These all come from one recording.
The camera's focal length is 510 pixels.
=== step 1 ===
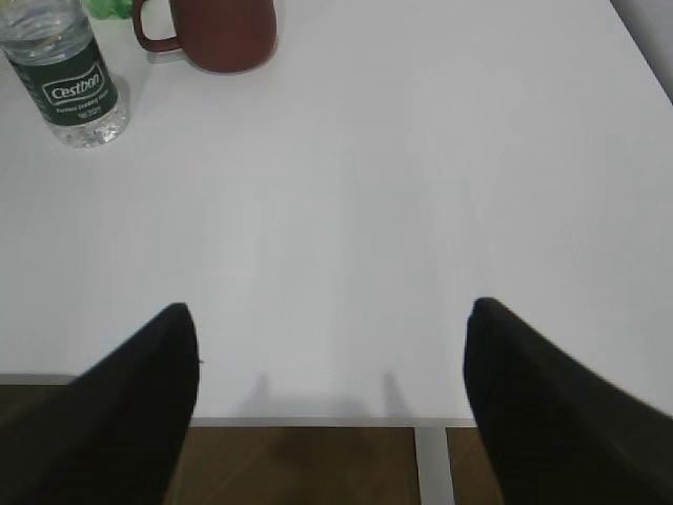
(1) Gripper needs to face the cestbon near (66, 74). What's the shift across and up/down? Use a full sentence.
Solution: Aiming the tool tip at the cestbon near (66, 74) without moving forward requires 177 millimetres to the left and 25 millimetres up.
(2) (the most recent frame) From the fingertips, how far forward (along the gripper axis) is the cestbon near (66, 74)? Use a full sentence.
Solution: The forward offset of the cestbon near (66, 74) from the gripper's fingertips along the tool axis is 275 millimetres.
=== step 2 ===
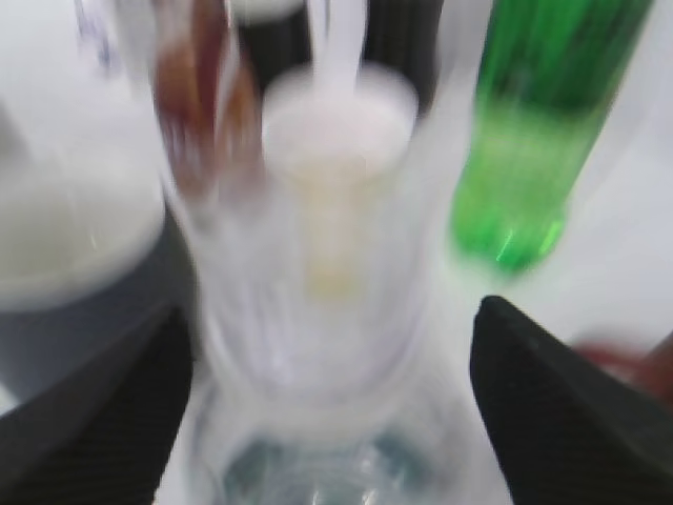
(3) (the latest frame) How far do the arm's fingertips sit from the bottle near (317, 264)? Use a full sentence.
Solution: The distance from the fingertips to the bottle near (317, 264) is 199 millimetres.
